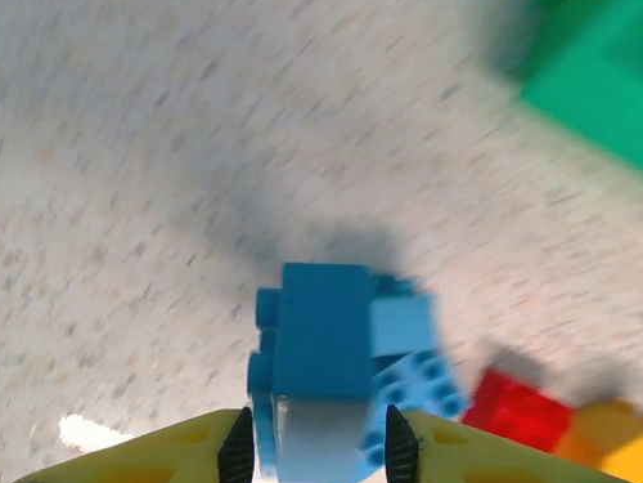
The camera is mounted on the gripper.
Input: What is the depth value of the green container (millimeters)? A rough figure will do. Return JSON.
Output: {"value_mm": 211}
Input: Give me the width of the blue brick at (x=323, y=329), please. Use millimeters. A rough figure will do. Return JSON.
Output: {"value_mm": 19}
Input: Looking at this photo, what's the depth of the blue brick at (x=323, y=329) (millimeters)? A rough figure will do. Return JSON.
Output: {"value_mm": 102}
